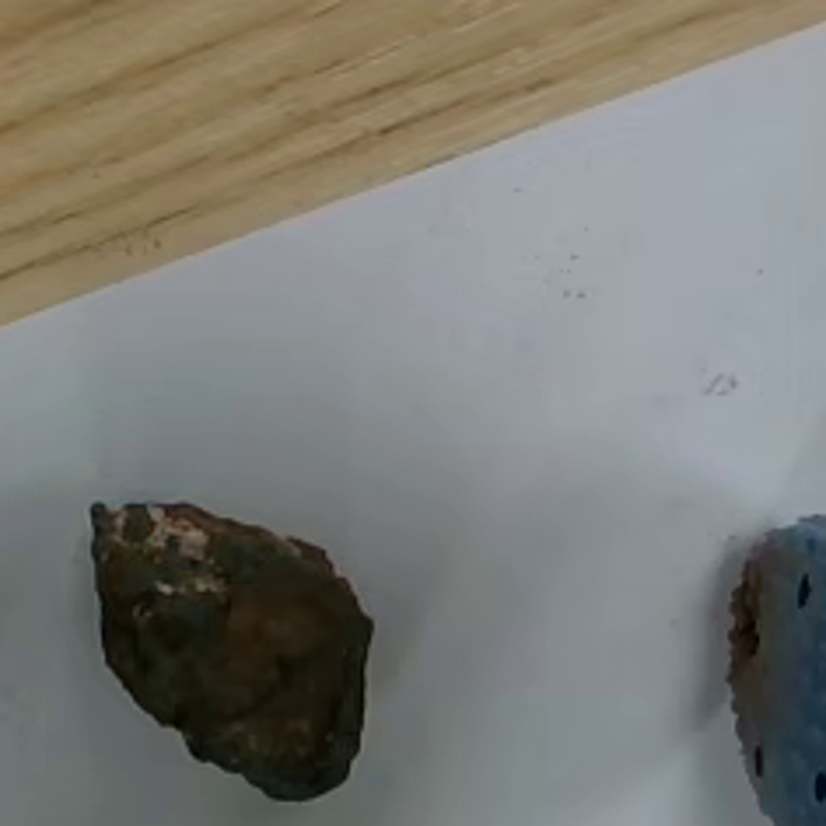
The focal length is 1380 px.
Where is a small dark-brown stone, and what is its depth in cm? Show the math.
Pixel: (239, 635)
Edges: (106, 652), (365, 652)
Span in the image = 365 - 106 = 259 px
Physical span ≈ 2.0 cm
Distance from the camera = focal length × physical span / span in the image = 1380 × 2.0 / 259 = 10.7 cm
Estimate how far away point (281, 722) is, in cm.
10.1
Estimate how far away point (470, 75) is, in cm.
10.4
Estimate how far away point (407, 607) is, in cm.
12.0
